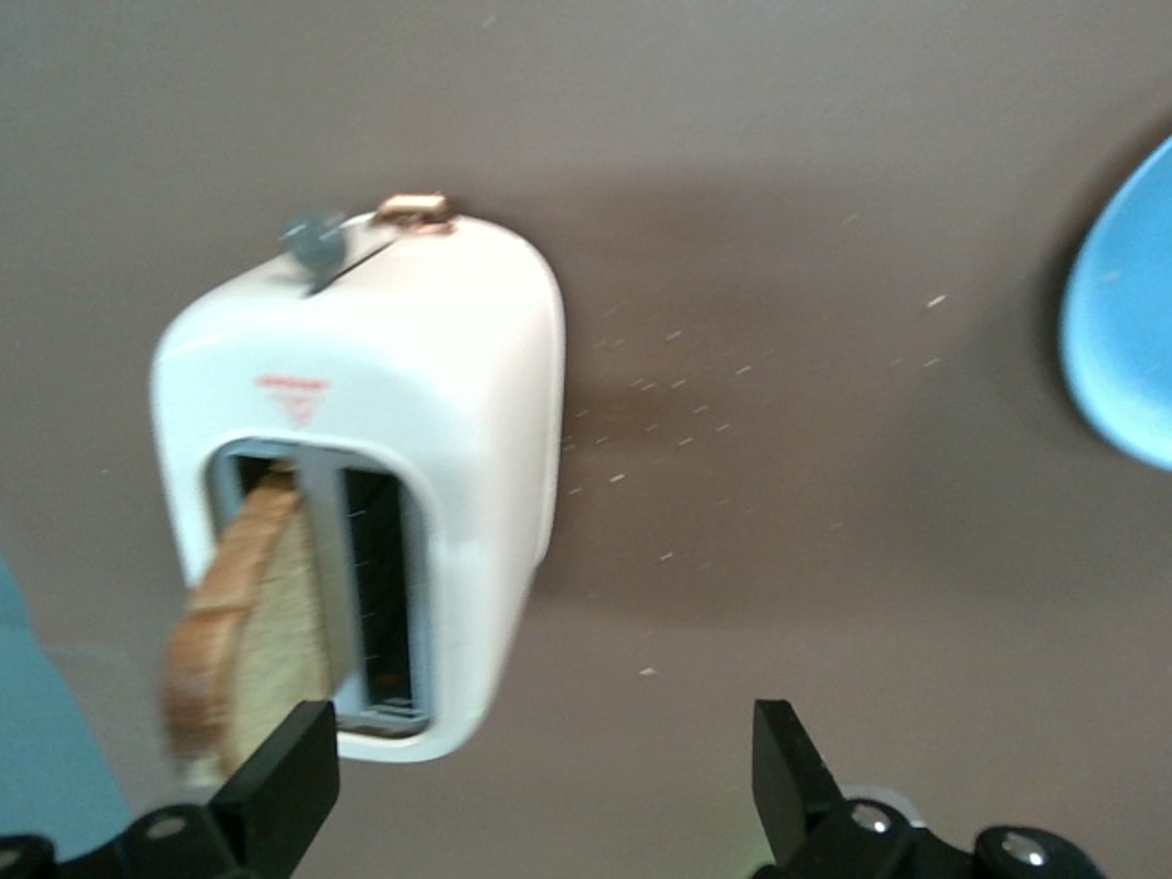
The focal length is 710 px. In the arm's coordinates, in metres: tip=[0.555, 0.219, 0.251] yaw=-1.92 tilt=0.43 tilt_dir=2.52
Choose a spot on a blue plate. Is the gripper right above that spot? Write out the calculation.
Blue plate: at (1117, 310)
Where the gripper would land: (629, 334)
Gap right in the picture ~ 0.243 m
Gap up in the picture ~ 0.019 m
Picture right, in the arm's axes = (cos(yaw), sin(yaw)) = (cos(-1.92), sin(-1.92)) = (-0.342, -0.940)
Picture up, in the arm's axes = (-sin(yaw), cos(yaw)) = (0.940, -0.342)
Move = gap right * picture right + gap up * picture up = 0.243 * (-0.342, -0.940) + 0.019 * (0.940, -0.342) = (-0.065, -0.235) m
New position = tip + move = (0.555, 0.219) + (-0.065, -0.235) = (0.490, -0.016) m
Length of the move = sqrt((-0.065)**2 + (-0.235)**2) = 0.244 m
Lined up (within 0.02 m)? 0.244 >= 0.02, so no
